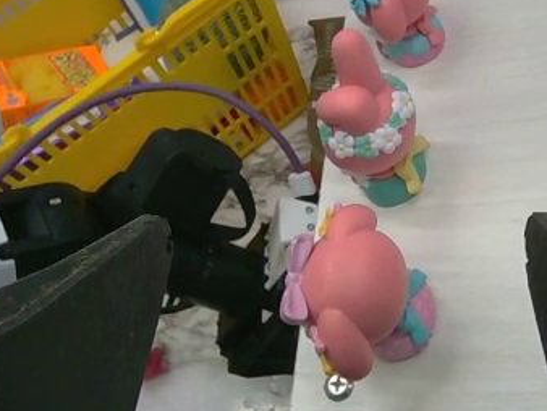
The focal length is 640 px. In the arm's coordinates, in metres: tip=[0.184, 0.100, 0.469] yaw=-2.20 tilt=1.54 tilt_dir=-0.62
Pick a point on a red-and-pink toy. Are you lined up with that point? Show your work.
Red-and-pink toy: at (363, 306)
Where the gripper would land if lowered vertically: (445, 381)
Gap right in the picture ~ -0.015 m
Gap up in the picture ~ 0.010 m
Picture right, in the arm's axes = (cos(yaw), sin(yaw)) = (cos(-2.20), sin(-2.20)) = (-0.589, -0.808)
Picture up, in the arm's axes = (-sin(yaw), cos(yaw)) = (0.808, -0.589)
Move = gap right * picture right + gap up * picture up = -0.015 * (-0.589, -0.808) + 0.010 * (0.808, -0.589) = (0.017, 0.006) m
Target = tip + move = (0.184, 0.100) + (0.017, 0.006) = (0.201, 0.106) m
Distance to move = sqrt(0.017**2 + 0.006**2) = 0.018 m
Lined up (within 0.02 m)? 0.018 < 0.02, so yes
